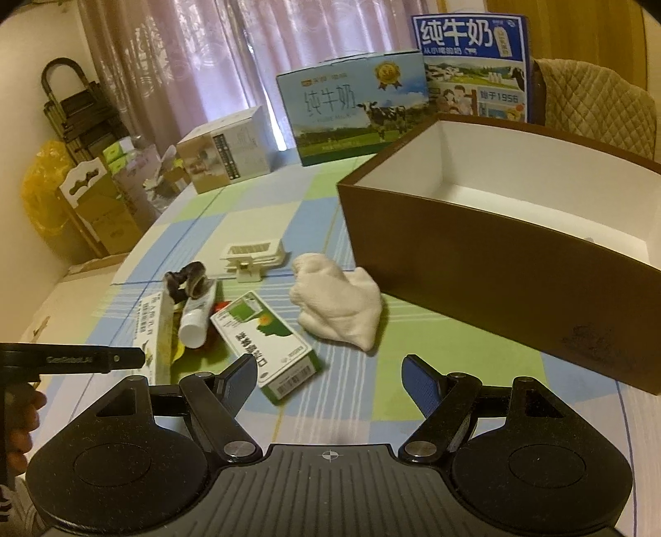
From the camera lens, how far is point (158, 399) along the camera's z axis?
79 millimetres

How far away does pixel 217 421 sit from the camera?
66 mm

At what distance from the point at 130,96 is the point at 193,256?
1.718 metres

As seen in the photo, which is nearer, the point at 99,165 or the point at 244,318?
the point at 244,318

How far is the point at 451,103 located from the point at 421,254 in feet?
1.504

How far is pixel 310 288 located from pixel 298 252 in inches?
5.66

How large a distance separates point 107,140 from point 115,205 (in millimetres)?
848

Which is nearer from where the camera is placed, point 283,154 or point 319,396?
point 319,396

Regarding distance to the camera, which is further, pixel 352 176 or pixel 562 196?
pixel 562 196

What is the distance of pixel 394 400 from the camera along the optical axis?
0.227 meters

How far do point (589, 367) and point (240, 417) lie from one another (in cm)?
30.5

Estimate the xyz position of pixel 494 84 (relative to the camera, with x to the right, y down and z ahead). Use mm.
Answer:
(298, -364, 416)

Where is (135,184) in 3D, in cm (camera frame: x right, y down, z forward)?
(-81.9, -42.1, 106.3)

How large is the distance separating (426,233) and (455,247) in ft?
0.083

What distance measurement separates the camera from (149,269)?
463 mm

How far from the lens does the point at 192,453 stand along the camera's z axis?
5.2 centimetres

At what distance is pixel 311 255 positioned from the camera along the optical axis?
0.283 metres

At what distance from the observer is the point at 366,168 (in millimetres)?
275

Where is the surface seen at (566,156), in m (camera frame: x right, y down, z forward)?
(0.295, -0.161, 0.279)

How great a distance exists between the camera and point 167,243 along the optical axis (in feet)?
1.663

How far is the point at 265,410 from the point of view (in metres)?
0.244

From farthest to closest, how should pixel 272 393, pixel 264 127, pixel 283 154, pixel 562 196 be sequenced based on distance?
pixel 283 154 > pixel 264 127 > pixel 562 196 > pixel 272 393

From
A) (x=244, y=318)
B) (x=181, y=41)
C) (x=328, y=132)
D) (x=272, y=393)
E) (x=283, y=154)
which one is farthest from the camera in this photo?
(x=181, y=41)
